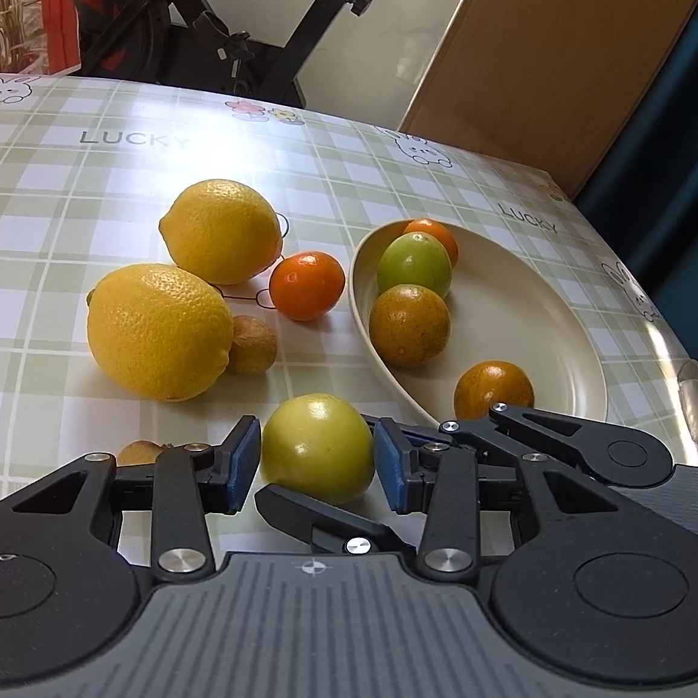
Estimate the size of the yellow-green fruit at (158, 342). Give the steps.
Physical span ~ 5.5 cm
Edge pixels: (152, 398), (167, 264)
Span in the image = sqrt((167 - 152)**2 + (398 - 264)**2) = 135 px
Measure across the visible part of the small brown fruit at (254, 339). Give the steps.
Physical span ~ 2.7 cm
Edge pixels: (250, 375), (257, 318)
Span in the image = sqrt((257 - 250)**2 + (375 - 318)**2) = 57 px
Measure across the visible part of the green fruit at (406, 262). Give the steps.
Physical span ~ 4.3 cm
Edge pixels: (379, 260), (451, 266)
Span in the image = sqrt((451 - 379)**2 + (266 - 260)**2) = 72 px
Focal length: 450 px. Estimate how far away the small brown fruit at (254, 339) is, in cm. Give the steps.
Distance from the camera = focal length * physical span / span in the image = 450 * 2.7 / 57 = 21.3 cm
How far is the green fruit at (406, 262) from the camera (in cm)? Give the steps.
Distance from the camera = focal length * physical span / span in the image = 450 * 4.3 / 72 = 26.9 cm
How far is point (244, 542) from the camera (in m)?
0.164
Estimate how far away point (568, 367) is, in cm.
29.1
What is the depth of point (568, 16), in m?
0.471
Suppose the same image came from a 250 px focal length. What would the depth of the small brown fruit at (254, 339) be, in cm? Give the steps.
Distance from the camera = focal length * physical span / span in the image = 250 * 2.7 / 57 = 11.8 cm
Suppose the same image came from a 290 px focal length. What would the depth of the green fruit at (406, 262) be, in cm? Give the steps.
Distance from the camera = focal length * physical span / span in the image = 290 * 4.3 / 72 = 17.3 cm
